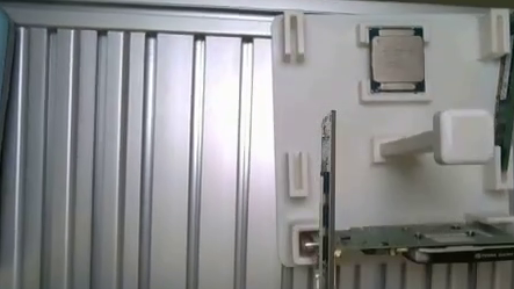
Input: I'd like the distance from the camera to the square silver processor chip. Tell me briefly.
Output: Looking through the camera, the square silver processor chip is about 363 mm away.
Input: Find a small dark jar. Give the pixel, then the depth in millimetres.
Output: There isn't a small dark jar in this view.
